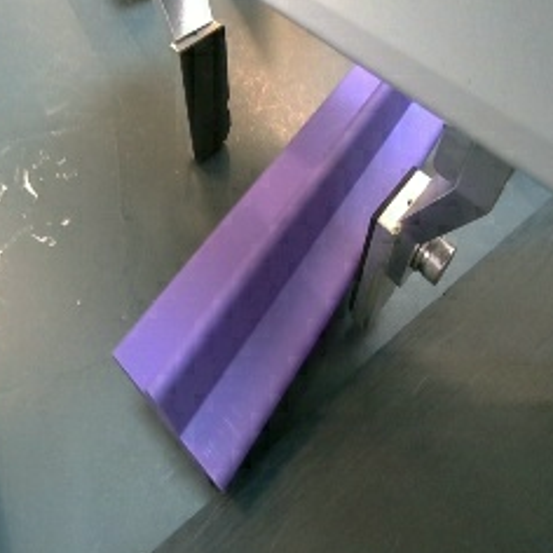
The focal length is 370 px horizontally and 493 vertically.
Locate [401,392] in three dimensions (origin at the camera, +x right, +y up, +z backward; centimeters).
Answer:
(3.6, -2.5, -10.7)

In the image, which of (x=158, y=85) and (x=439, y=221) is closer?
(x=439, y=221)

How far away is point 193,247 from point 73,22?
14.2 cm

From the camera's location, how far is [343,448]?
0.10m

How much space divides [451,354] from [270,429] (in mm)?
59

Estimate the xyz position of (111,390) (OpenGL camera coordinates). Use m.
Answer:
(-0.058, -0.030, -0.125)

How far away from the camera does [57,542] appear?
0.346 feet

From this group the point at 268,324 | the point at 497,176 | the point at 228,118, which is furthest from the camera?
the point at 228,118

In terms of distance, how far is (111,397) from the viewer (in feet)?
0.41

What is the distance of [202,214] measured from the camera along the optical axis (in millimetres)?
157

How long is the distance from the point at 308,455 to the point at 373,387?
1.08 inches

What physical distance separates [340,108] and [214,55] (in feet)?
0.18

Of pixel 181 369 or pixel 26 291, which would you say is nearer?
pixel 181 369

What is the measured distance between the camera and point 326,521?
8.2 centimetres

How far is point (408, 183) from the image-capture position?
0.11 metres

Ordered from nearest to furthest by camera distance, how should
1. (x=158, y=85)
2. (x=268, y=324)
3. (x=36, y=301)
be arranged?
1. (x=268, y=324)
2. (x=36, y=301)
3. (x=158, y=85)

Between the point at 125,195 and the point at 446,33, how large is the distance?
13.5cm

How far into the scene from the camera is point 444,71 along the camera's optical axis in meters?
0.07

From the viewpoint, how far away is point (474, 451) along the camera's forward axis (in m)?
0.08

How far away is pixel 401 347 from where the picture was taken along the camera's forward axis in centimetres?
12.7

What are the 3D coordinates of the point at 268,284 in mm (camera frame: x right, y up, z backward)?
(-3, -2, -114)

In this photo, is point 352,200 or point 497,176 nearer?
point 497,176

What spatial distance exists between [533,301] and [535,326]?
0.01 meters
